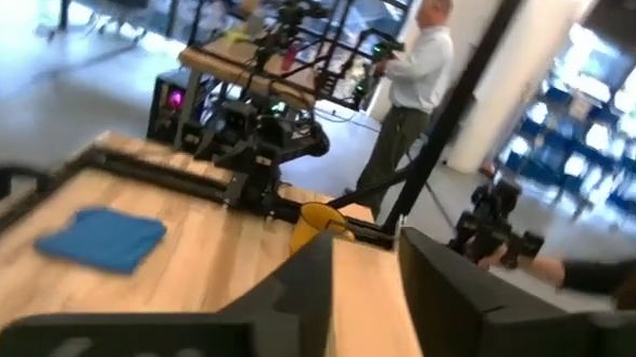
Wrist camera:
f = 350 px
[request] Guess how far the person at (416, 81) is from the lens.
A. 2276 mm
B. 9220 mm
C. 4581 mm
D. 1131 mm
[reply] A
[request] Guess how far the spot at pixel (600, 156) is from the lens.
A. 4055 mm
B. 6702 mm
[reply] A
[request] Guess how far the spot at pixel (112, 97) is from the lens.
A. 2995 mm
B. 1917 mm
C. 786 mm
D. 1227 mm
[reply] A
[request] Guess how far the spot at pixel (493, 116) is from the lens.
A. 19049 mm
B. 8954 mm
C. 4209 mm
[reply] C
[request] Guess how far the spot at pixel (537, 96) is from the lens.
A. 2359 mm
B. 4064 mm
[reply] B
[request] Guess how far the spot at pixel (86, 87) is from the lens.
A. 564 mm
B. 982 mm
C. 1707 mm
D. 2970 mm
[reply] D
